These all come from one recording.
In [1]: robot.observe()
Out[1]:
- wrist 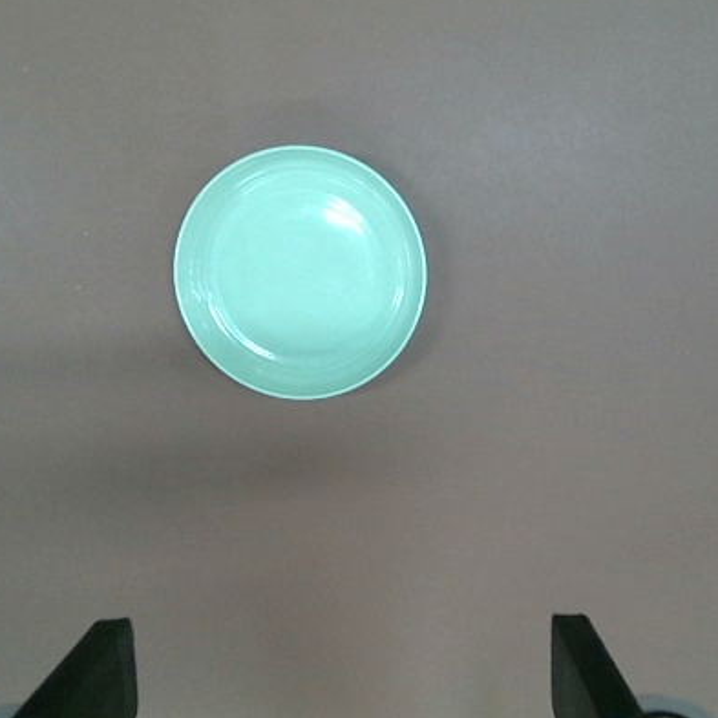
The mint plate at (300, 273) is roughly 19.9 cm across.
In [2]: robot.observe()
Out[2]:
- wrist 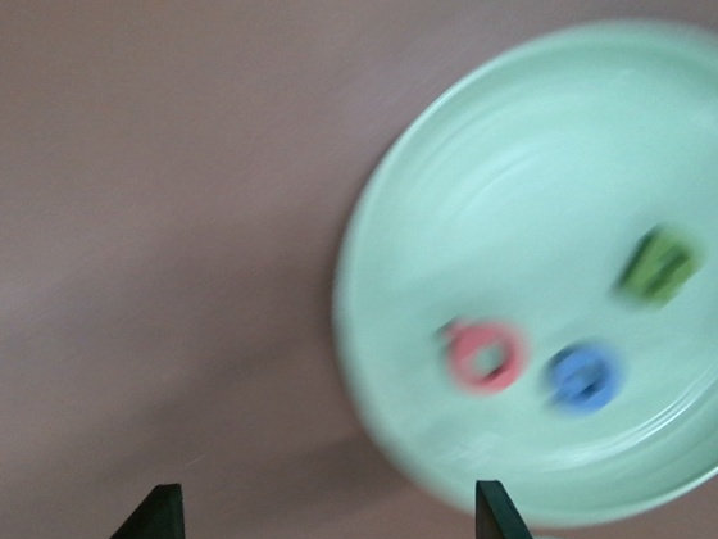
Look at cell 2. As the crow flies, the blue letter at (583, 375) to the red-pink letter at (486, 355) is 4.6 cm.
